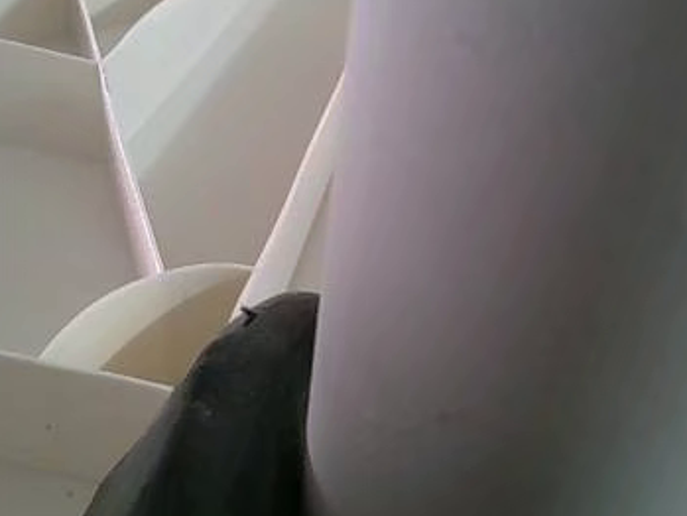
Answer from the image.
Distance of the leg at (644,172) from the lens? about 51 mm
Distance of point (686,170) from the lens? about 50 mm
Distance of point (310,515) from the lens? about 66 mm
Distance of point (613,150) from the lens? about 51 mm
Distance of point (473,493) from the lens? about 54 mm
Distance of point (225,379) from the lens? about 69 mm
